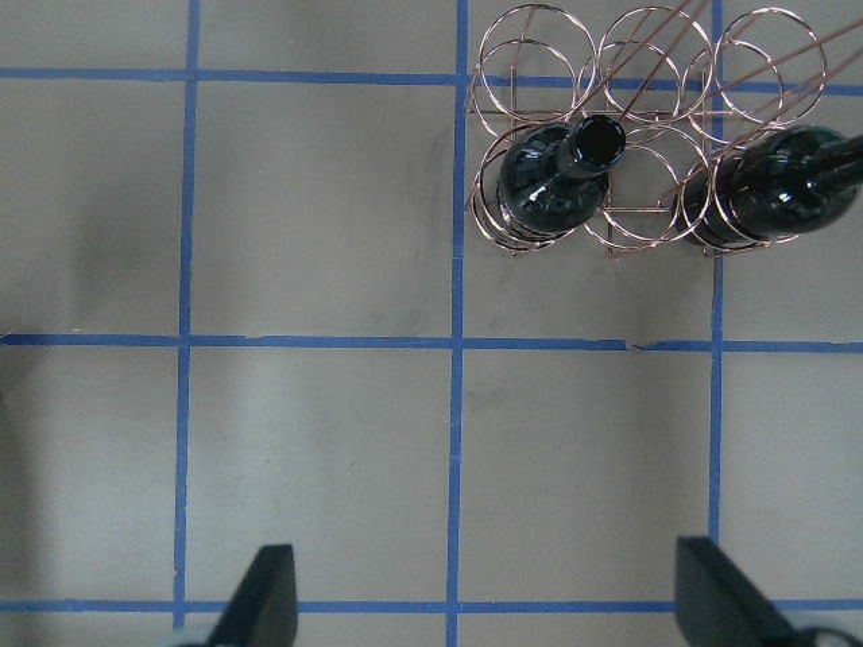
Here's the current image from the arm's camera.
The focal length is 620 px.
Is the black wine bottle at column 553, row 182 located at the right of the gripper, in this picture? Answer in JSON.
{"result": true}
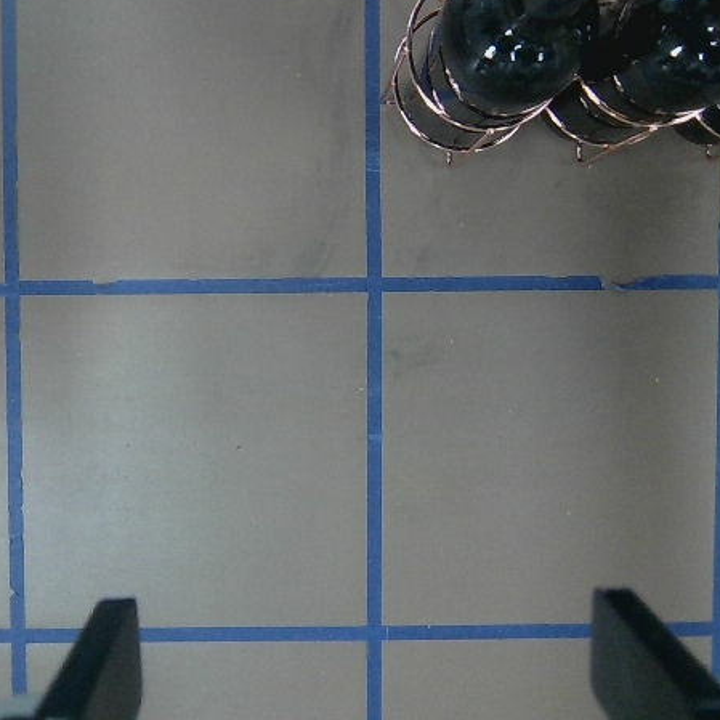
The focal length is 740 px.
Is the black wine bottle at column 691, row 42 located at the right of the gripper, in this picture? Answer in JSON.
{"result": true}
